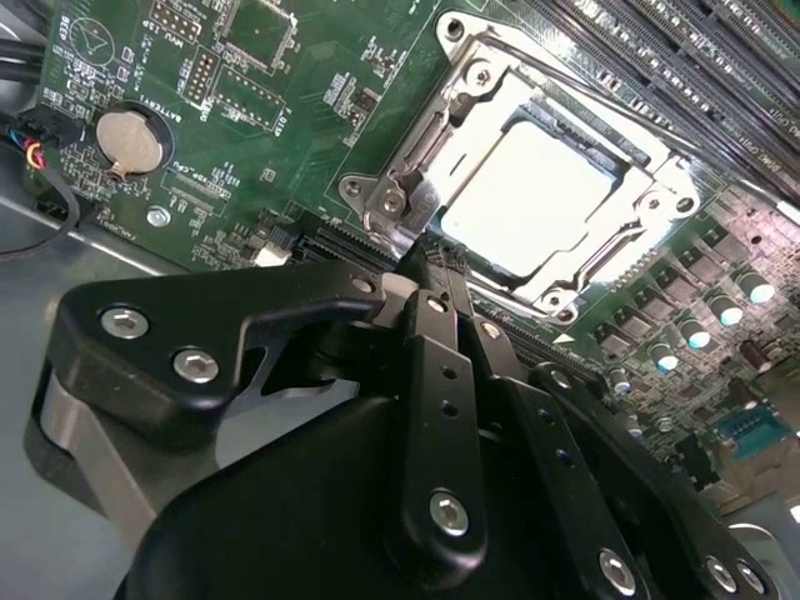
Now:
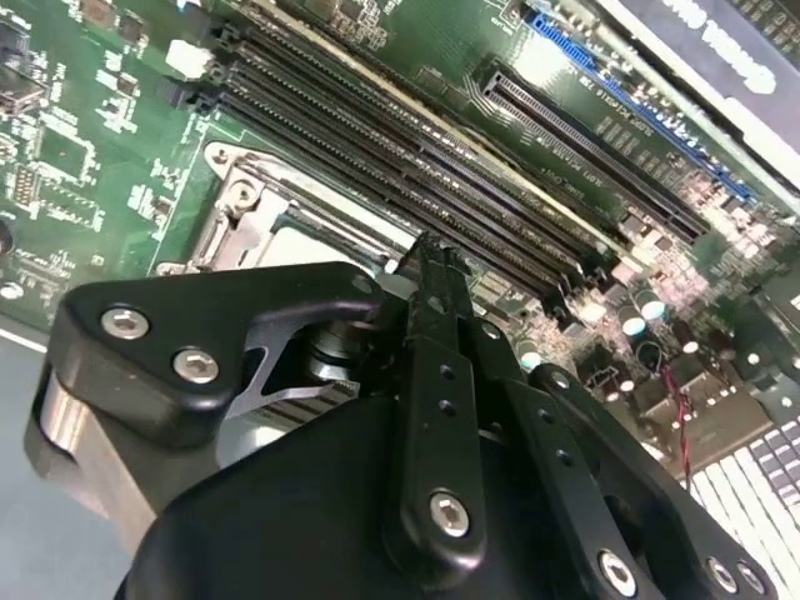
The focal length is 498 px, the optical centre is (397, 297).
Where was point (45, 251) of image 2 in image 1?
[208, 164]
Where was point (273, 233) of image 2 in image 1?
[503, 131]
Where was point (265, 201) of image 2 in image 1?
[506, 88]
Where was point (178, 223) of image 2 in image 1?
[378, 123]
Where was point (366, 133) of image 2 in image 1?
out of view
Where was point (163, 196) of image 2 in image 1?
[368, 88]
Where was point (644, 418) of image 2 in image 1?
out of view
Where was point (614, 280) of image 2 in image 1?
out of view
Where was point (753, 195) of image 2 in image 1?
out of view
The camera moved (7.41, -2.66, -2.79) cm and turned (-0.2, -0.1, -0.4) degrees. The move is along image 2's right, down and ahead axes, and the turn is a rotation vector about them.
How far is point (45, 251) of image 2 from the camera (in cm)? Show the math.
In image 1: (208, 164)
Lens distortion: small
Without the rotation = (208, 164) rotated by (0.2, 0.1, 0.4) degrees = (210, 161)
Shift in x = 210 − 45 = 165 px
Pixels from centre = 210 − 397 = -187 px
Depth = (focal length × move right − pixels from centre × move ahead) / shift = (498 × 7.41 − (-187) × (-2.79)) / 165 = (3690.18 − 521.73) / 165 = 3168.45 / 165 = 19.2 cm
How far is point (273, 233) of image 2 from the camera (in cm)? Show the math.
In image 1: (503, 131)
Lens distortion: small
Without the rotation = (503, 131) rotated by (0.2, 0.1, 0.4) degrees = (505, 130)
Shift in x = 505 − 273 = 232 px
Pixels from centre = 505 − 397 = 108 px
Depth = (focal length × move right − pixels from centre × move ahead) / shift = (498 × 7.41 − 108 × (-2.79)) / 232 = (3690.18 − (-301.32)) / 232 = 3991.5 / 232 = 17.2 cm
